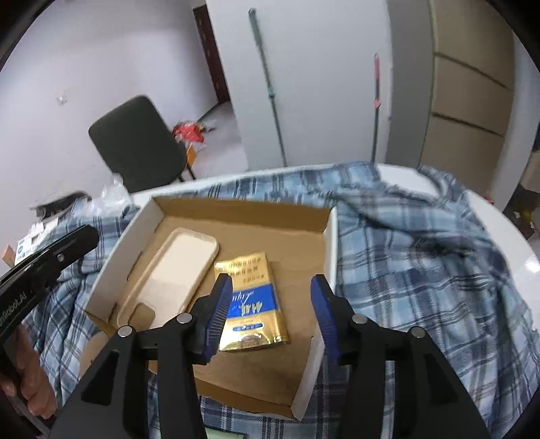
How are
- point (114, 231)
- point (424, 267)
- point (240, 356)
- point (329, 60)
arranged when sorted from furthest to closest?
1. point (329, 60)
2. point (114, 231)
3. point (424, 267)
4. point (240, 356)

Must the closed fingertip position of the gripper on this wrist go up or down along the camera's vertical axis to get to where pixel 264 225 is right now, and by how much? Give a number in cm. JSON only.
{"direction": "up", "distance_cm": 3.6}

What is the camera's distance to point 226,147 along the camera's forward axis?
6.834 feet

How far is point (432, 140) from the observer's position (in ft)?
1.929

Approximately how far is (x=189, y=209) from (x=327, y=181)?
0.192 meters

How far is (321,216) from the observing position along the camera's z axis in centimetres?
20.2

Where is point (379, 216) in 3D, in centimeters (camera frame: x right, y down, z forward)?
(11.6, -0.9, 19.7)

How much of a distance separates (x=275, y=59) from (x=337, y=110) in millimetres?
449

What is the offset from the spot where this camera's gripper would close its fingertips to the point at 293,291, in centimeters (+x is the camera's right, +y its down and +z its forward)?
(2.1, 2.3, 5.3)

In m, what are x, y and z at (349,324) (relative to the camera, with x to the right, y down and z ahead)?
(0.032, 0.039, 0.071)

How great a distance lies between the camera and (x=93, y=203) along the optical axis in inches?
10.71

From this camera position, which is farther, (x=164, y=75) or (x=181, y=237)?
(x=164, y=75)

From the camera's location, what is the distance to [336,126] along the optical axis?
1.077 m

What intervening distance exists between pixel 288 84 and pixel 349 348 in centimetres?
119.6

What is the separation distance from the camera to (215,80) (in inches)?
120.14

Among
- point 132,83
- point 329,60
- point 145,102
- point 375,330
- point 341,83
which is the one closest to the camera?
point 375,330

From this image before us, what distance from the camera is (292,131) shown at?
115.7cm

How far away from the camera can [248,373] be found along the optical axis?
0.138 metres

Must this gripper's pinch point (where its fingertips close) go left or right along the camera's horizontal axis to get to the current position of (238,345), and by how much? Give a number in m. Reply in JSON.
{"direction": "left", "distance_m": 0.025}

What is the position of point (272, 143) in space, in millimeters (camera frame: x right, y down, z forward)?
(20, -518, 1243)

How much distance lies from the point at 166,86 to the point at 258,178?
2741 mm

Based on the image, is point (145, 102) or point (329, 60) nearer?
point (145, 102)

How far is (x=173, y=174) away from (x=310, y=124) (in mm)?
831

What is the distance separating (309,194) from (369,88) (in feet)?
3.435

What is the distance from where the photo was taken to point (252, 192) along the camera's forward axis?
287mm

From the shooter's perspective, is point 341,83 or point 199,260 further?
point 341,83

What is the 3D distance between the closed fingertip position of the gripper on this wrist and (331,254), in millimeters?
58
